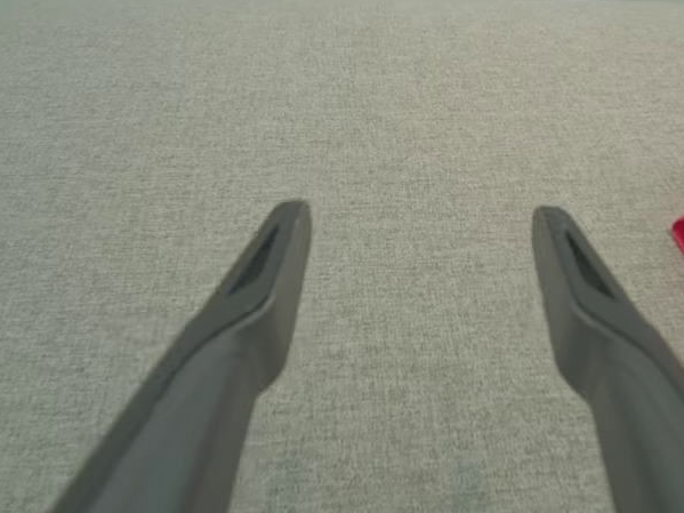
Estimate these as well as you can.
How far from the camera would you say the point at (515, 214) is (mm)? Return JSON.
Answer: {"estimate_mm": 210}
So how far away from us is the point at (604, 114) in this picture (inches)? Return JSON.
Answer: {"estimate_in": 9.8}
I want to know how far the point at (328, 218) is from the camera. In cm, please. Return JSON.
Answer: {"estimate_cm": 21.1}
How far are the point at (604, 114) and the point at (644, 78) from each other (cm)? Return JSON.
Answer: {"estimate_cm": 5.1}
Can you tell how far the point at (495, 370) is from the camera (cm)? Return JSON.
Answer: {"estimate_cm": 17.1}
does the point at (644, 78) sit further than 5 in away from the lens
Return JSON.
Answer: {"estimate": true}
